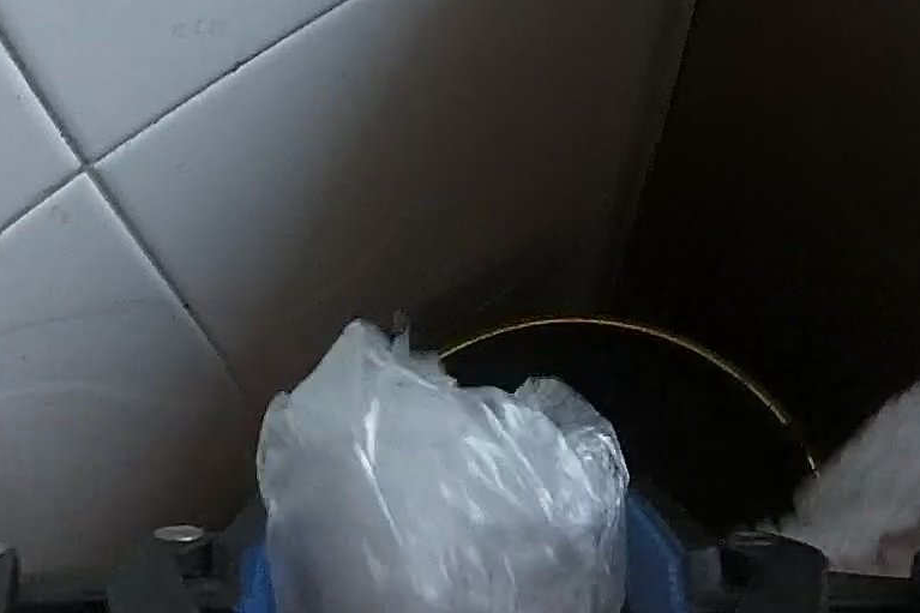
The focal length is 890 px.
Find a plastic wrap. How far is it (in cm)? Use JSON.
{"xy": [446, 532], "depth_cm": 11.0}
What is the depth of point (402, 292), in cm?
39.1
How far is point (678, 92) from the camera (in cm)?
41.5
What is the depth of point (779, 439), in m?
0.387
